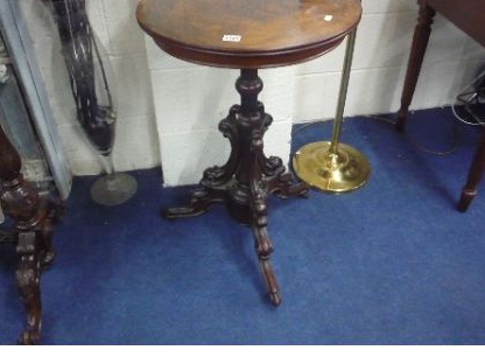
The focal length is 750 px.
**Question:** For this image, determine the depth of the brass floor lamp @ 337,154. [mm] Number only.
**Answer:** 2382

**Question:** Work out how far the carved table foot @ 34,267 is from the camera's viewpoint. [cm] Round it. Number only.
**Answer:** 192

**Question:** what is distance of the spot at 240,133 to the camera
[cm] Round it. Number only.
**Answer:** 199

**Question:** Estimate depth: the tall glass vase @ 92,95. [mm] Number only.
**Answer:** 2034

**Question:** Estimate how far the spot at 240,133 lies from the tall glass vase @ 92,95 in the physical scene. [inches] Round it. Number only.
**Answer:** 16

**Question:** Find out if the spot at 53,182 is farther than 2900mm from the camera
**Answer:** no

